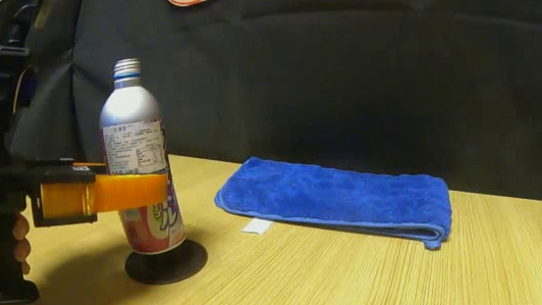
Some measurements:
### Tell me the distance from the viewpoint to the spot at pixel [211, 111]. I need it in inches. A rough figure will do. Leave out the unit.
27

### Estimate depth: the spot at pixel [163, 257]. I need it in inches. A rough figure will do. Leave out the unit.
13

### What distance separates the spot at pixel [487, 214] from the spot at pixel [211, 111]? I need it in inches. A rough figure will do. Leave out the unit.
22

